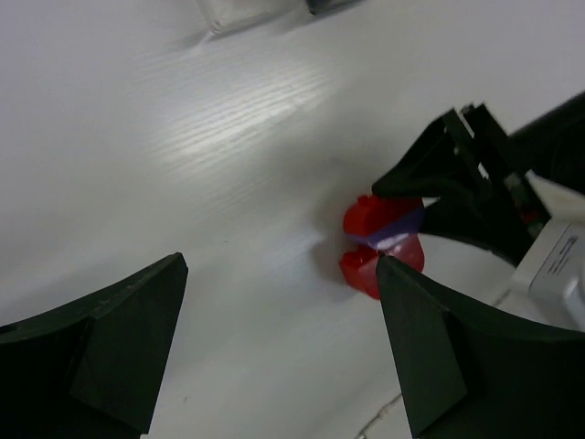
**Question:** Can you tell how far the spot at pixel [424, 18] is from the camera (cm)? Round it. Digits only.
**Answer:** 35

**Question:** What's the depth to the spot at pixel [25, 164] (cm)? Round it. Digits only.
**Answer:** 22

**Question:** For this image, is the camera closer to the spot at pixel [448, 180] or not, when compared with the spot at pixel [303, 184]?
**Answer:** Yes.

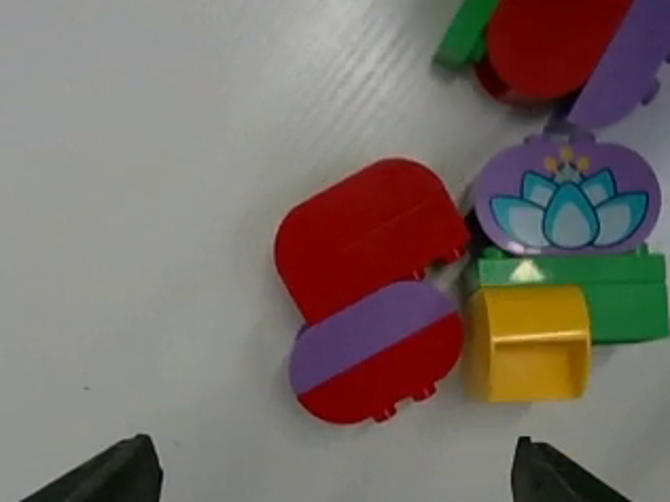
**Question:** Can you tell how far the spot at pixel [346, 280] is from the camera (cm)? Round it. Digits only.
**Answer:** 28

**Question:** What's the depth to the spot at pixel [584, 490] (cm)? Round it. Digits only.
**Answer:** 11

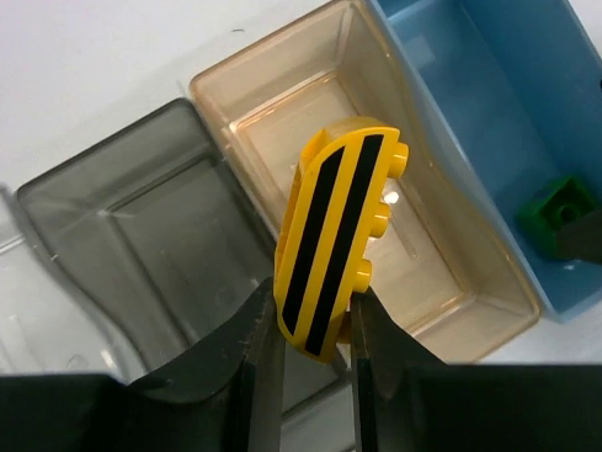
**Question:** Can you tell how far the spot at pixel [513, 198] is from the camera (cm)? Round it. Digits only.
**Answer:** 26

**Question:** What's the depth to the spot at pixel [462, 392] (cm)? Round it. Digits only.
**Answer:** 3

